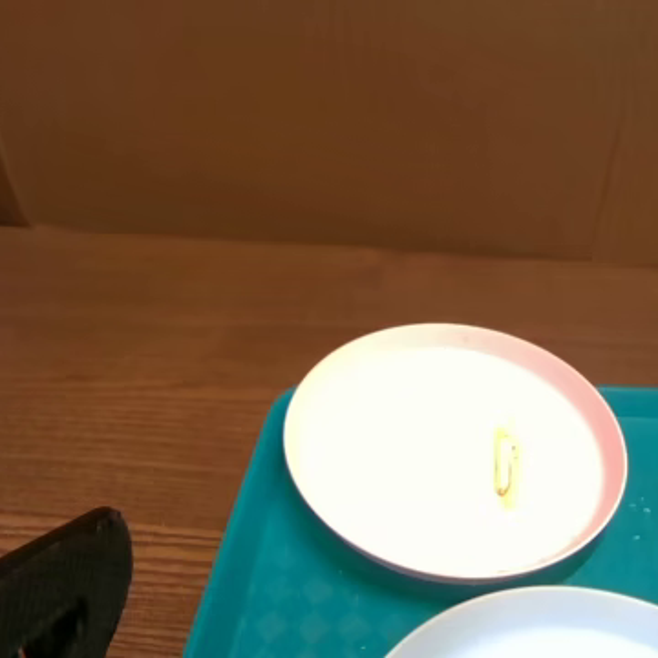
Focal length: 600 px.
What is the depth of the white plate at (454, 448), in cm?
32.1
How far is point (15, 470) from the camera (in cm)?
32.2
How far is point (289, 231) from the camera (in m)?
0.631
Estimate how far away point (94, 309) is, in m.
0.478
